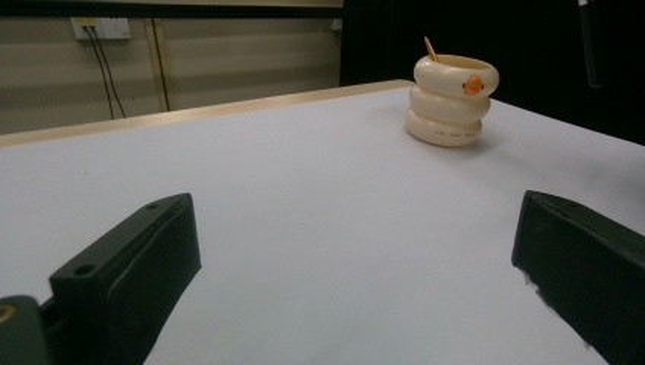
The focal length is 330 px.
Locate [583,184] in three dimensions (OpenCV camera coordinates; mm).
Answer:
(294, 2, 370)

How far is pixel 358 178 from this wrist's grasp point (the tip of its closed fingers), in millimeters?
232

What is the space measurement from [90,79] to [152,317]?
1.485 m

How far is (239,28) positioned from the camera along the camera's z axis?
1496 mm

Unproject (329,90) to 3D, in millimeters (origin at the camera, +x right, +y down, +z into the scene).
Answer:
(13, -186, 664)

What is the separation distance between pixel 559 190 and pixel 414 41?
1197mm

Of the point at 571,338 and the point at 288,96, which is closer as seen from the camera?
the point at 571,338

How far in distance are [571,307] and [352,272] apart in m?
0.166

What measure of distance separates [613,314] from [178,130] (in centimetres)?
42.8

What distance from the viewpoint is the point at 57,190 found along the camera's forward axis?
28.8cm

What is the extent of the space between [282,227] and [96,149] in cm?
23.7

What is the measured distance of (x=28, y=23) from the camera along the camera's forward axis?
106.4 cm

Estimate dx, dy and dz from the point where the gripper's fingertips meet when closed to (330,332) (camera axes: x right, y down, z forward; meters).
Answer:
(-0.005, 0.080, 0.080)

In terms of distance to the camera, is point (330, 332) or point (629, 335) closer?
point (629, 335)

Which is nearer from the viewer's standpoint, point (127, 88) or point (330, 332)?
point (330, 332)

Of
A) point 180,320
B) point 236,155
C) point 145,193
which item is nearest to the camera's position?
point 180,320

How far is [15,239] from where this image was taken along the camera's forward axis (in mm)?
236

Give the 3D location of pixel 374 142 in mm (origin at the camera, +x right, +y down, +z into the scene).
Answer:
(67, -53, 425)

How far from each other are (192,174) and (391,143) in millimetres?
241

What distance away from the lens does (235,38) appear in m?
1.504

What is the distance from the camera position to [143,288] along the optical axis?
64mm

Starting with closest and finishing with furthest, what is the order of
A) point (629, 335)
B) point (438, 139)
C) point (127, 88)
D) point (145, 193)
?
point (629, 335) < point (145, 193) < point (438, 139) < point (127, 88)

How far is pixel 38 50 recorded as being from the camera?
3.623ft

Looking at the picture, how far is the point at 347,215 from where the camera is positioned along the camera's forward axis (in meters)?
0.291

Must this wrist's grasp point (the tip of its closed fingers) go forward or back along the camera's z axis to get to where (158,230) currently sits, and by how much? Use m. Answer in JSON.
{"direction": "back", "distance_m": 0.044}

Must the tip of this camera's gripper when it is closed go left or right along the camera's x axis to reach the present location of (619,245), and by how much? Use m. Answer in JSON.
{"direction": "right", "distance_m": 0.049}

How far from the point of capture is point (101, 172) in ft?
1.042
